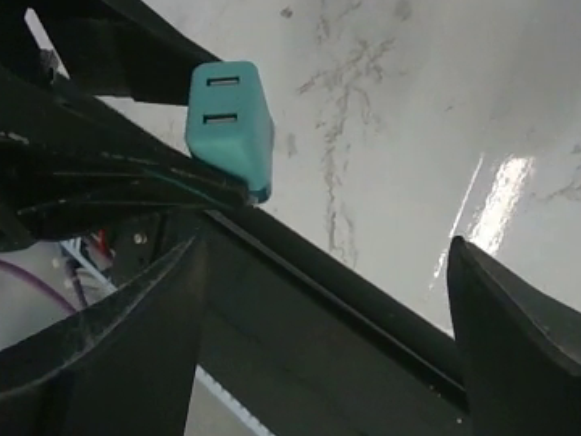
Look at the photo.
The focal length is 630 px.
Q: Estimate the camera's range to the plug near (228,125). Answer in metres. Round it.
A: 0.23 m
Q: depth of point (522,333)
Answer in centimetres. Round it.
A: 9 cm
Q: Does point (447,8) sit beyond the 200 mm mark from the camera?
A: yes
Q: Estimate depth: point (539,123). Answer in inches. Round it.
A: 13 in
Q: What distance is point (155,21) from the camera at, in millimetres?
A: 237 mm
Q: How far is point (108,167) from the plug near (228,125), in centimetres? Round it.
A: 4 cm
